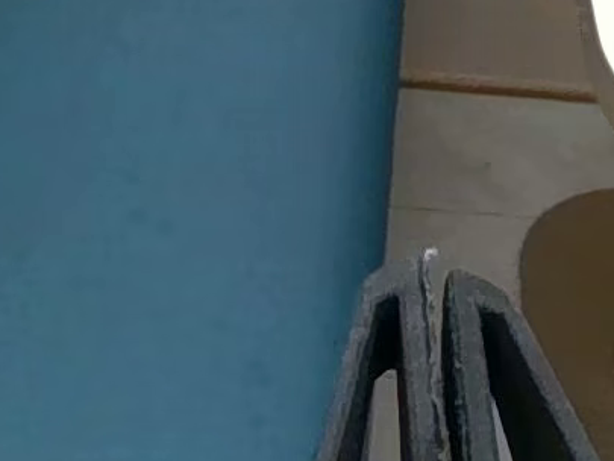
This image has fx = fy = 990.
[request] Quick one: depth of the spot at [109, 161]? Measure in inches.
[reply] About 33.3 in.
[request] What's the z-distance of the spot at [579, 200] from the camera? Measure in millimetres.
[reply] About 1612 mm.
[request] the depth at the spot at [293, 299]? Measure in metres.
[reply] About 0.724 m.
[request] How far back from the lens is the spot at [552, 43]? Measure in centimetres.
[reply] About 179.2 cm.
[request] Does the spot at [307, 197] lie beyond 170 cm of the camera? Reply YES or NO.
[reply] NO.
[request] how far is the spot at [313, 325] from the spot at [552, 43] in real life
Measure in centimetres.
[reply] About 123.4 cm.
